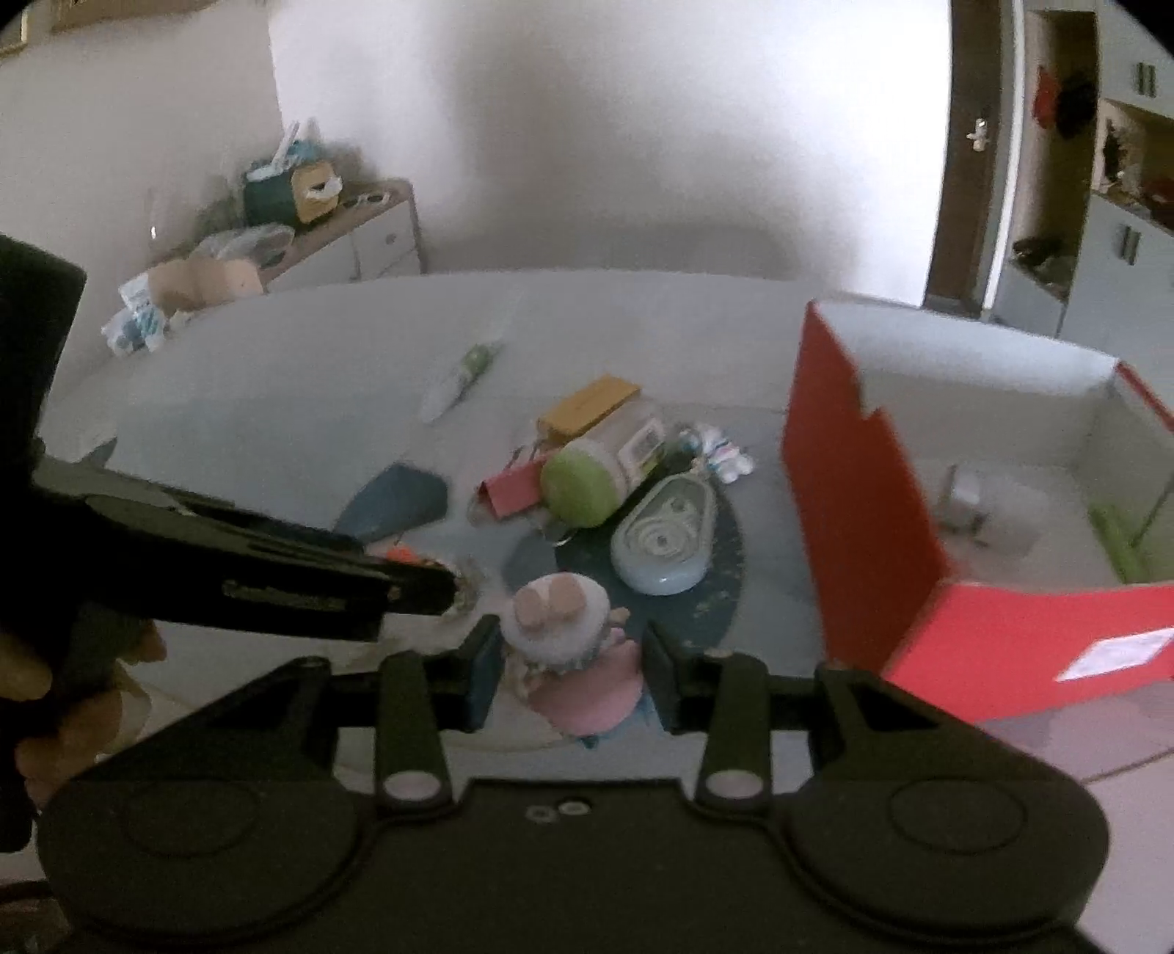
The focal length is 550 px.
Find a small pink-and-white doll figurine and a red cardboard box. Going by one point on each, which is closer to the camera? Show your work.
Small pink-and-white doll figurine: pixel (577, 664), depth ≈ 12.3 cm
Red cardboard box: pixel (899, 395), depth ≈ 29.4 cm
Compare the depths: 12.3 < 29.4
Closer: small pink-and-white doll figurine
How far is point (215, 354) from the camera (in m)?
0.532
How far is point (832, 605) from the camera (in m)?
0.232
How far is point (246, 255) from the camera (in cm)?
67.6
